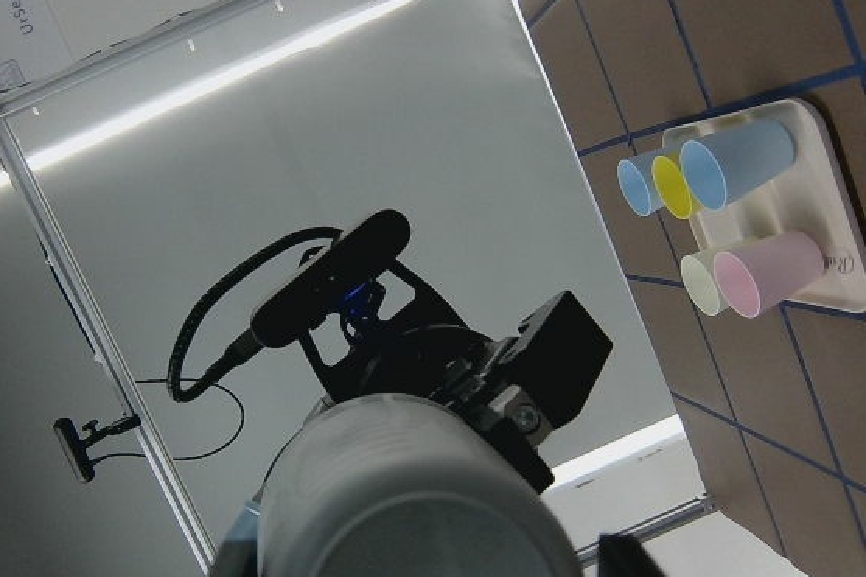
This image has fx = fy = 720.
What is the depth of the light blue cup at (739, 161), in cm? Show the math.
Real span: about 6.4 cm
Edges: (721, 131), (755, 187)
Apparent span = sqrt((755 - 721)^2 + (187 - 131)^2) = 66 px
Distance from the camera = focal length * real span / apparent span = 720 * 6.4 / 66 = 69.8 cm
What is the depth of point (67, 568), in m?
2.578
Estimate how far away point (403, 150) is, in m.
2.467
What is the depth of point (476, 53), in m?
2.428
